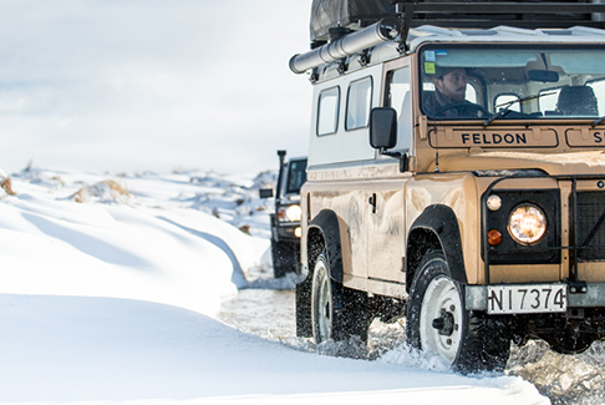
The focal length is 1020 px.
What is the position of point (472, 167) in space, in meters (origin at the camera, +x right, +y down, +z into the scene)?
(1.08, -0.22, 6.46)

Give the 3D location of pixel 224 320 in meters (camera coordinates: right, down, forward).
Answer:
(-0.90, 1.38, 11.95)

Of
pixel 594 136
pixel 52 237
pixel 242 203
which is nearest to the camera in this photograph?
pixel 594 136

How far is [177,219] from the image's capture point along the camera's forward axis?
22.8 meters

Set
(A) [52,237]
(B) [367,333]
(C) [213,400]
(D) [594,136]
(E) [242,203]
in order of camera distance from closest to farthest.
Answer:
1. (C) [213,400]
2. (D) [594,136]
3. (B) [367,333]
4. (A) [52,237]
5. (E) [242,203]

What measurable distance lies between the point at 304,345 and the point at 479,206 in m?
3.89

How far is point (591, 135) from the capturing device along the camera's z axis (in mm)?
6757

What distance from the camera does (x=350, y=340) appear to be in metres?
8.81

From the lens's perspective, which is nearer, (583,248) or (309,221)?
(583,248)

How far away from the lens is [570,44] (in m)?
7.04

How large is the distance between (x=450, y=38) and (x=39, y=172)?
4516 centimetres

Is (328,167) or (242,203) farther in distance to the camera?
(242,203)

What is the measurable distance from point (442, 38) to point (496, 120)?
0.72 metres

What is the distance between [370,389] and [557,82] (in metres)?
2.75

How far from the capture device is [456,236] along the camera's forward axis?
598cm

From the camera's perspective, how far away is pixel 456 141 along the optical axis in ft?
22.3

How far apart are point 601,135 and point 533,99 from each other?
516 millimetres

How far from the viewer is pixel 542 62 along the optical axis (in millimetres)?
7016

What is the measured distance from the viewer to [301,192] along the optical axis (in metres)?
9.95

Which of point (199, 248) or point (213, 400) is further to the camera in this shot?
point (199, 248)

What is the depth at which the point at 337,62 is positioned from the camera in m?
8.81

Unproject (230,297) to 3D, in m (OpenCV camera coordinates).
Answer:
(-1.06, 1.40, 15.24)

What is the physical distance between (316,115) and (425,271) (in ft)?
11.1
